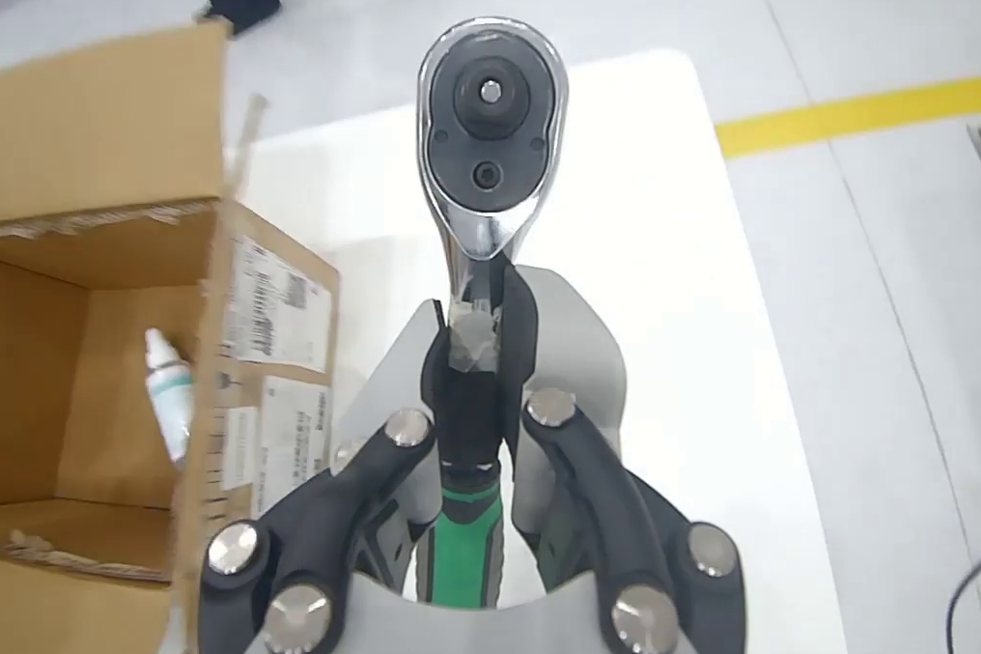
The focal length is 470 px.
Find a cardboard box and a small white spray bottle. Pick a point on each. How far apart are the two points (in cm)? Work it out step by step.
Cardboard box: pixel (89, 218), depth ≈ 32.4 cm
Small white spray bottle: pixel (171, 392), depth ≈ 40.8 cm
Difference in the image plane ≈ 14.5 cm
Depth difference = 40.8 − 32.4 = 8.4 cm
Total distance = √(difference in the image plane² + depth difference²) = √(14.5² + 8.4²) = 16.8 cm
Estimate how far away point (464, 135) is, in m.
0.11
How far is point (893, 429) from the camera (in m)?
0.89
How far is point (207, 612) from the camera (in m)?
0.06
